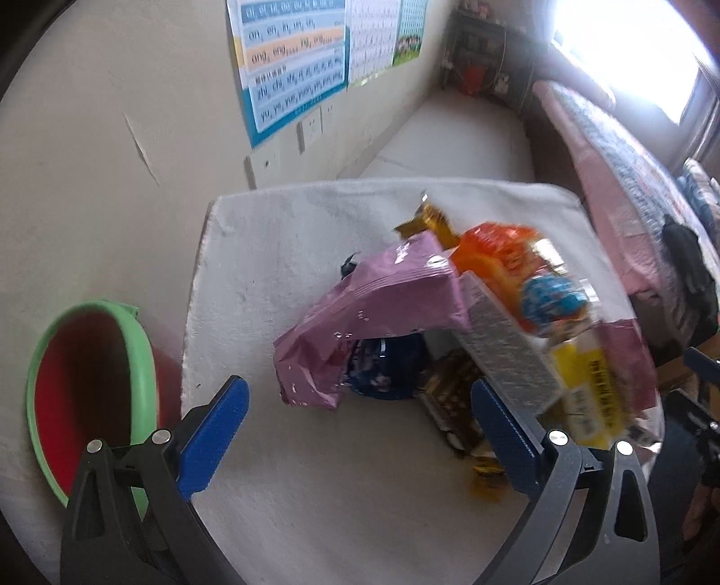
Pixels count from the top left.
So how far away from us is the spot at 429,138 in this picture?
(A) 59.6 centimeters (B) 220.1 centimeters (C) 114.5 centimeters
C
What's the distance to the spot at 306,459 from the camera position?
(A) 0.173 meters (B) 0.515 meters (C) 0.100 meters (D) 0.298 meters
A
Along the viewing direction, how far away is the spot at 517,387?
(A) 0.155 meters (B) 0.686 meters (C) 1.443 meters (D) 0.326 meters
A
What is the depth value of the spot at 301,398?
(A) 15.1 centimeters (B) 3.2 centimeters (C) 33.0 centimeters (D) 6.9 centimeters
A
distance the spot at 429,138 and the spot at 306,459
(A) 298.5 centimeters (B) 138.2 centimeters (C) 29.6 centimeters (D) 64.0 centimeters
B
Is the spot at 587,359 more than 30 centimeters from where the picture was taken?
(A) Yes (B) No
B
